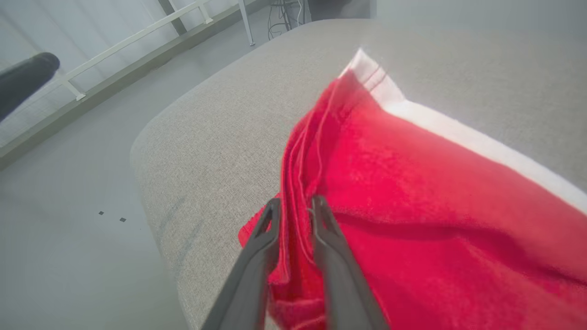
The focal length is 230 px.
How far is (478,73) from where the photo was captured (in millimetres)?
244

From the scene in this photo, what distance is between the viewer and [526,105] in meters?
0.20

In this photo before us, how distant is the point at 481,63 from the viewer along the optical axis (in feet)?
0.83

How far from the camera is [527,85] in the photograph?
211 mm

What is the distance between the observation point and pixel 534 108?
191 millimetres

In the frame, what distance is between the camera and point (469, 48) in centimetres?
26.4

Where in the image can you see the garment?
(413, 184)
